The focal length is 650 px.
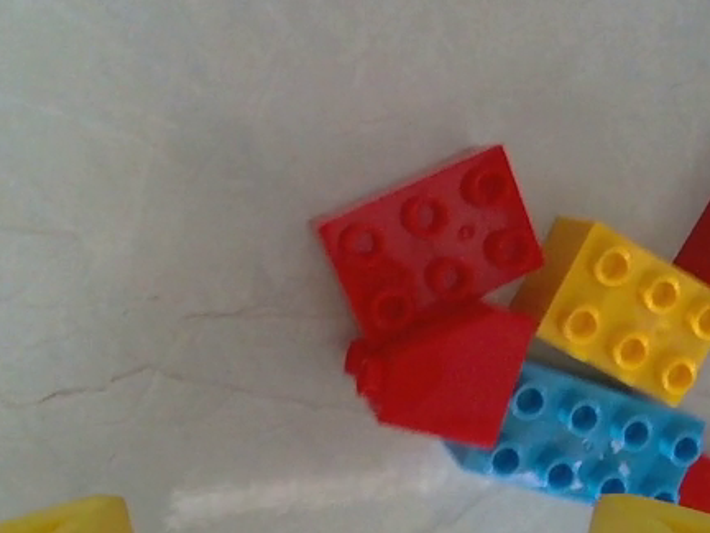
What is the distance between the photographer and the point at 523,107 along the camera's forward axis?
6.67 inches

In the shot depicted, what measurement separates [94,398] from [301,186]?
2.93 inches

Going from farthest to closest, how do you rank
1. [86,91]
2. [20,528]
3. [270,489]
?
[270,489]
[86,91]
[20,528]

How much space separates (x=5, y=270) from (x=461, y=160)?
0.111 meters

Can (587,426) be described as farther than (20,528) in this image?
Yes

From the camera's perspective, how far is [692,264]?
0.178 meters

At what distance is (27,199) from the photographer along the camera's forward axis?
0.496ft

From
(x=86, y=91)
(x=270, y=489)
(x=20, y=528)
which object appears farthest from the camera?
(x=270, y=489)

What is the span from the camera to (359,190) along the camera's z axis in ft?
0.541

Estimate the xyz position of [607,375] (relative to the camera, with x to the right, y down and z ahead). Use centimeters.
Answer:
(6.8, 2.9, 17.3)

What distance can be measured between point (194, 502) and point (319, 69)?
0.116 m

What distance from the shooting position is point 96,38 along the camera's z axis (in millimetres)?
149

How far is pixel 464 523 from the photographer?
18.5 cm

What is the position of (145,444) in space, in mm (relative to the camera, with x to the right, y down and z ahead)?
(-54, 46, 165)

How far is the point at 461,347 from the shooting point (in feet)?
0.467

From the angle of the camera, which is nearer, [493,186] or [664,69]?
[493,186]

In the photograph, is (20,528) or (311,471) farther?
(311,471)

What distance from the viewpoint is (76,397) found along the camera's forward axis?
16.0cm

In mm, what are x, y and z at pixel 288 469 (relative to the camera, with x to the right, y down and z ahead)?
(-18, 55, 173)

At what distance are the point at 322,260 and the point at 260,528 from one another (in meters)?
0.075

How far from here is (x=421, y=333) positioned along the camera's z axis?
0.149 meters

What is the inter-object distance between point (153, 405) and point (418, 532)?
0.083 metres

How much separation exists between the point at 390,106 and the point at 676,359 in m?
0.097
